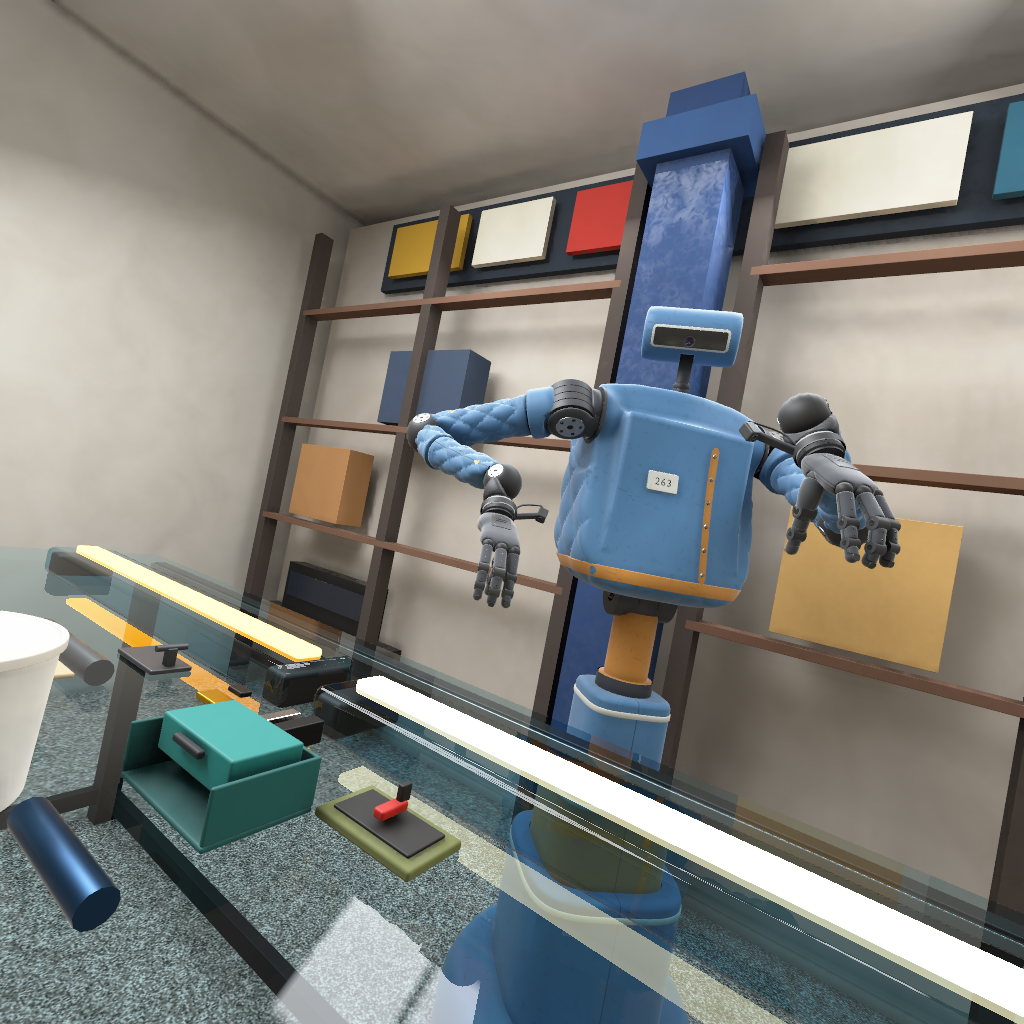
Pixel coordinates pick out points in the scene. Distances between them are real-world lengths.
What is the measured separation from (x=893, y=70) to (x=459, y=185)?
6.168 ft

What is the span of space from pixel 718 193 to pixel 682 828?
183.5 centimetres

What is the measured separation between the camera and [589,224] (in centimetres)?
229.7

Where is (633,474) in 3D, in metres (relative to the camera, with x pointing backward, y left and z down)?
(-1.131, -0.251, -0.077)

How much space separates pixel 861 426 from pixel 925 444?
178 millimetres

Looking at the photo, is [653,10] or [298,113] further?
[298,113]

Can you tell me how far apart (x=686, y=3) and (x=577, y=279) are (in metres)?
0.939

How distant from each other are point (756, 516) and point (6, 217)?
3067 mm

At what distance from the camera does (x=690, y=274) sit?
1.736 metres

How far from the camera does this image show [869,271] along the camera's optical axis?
62.44 inches

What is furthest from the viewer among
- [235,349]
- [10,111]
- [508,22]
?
[235,349]

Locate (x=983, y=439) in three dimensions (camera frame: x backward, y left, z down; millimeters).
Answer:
(-1588, -1365, -210)

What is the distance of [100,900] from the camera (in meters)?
0.369

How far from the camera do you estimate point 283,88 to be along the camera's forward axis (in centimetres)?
240.2

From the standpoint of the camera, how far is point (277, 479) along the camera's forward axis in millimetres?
3028

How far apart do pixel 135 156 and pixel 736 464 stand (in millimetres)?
2929

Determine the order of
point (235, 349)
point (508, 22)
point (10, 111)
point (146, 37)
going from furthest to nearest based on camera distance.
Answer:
point (235, 349)
point (146, 37)
point (10, 111)
point (508, 22)

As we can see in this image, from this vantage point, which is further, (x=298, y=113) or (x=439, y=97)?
(x=298, y=113)

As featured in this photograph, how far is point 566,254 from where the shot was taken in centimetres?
240.3

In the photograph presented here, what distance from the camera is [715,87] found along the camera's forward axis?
5.795 ft

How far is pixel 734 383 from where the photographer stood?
171.8 centimetres

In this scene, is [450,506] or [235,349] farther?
[235,349]

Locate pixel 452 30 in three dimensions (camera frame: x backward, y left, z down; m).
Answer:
(-1.950, 0.212, -1.712)
